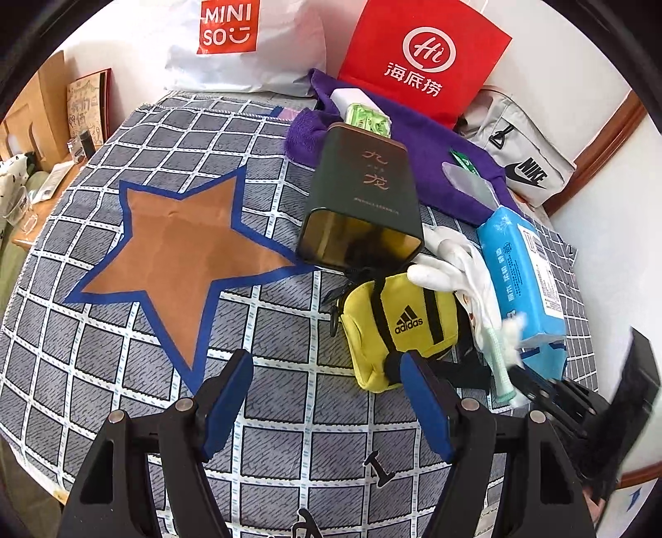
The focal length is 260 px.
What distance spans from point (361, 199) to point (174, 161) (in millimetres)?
196

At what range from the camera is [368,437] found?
0.148 meters

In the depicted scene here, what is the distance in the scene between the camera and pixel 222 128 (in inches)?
9.29

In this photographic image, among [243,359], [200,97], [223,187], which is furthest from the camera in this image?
[200,97]

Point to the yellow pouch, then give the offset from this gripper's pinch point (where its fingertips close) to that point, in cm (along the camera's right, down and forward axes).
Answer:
(397, 327), offset (5.0, -0.7, 4.3)

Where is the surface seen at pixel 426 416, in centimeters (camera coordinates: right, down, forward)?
(3.6, 4.6, 7.8)

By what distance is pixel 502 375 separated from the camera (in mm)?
166

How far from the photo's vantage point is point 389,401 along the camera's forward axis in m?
0.164

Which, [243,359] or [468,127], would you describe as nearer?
[243,359]

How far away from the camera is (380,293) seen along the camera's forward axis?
0.549 feet

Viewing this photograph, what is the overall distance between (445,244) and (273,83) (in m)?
0.311

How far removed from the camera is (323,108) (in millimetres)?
260

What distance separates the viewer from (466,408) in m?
0.069

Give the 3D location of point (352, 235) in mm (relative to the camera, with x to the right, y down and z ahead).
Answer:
(16, -33, 161)

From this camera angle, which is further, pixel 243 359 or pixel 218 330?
pixel 218 330

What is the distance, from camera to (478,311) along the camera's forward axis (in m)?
0.175

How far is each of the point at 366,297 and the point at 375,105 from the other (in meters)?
0.287

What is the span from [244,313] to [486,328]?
18.4 centimetres
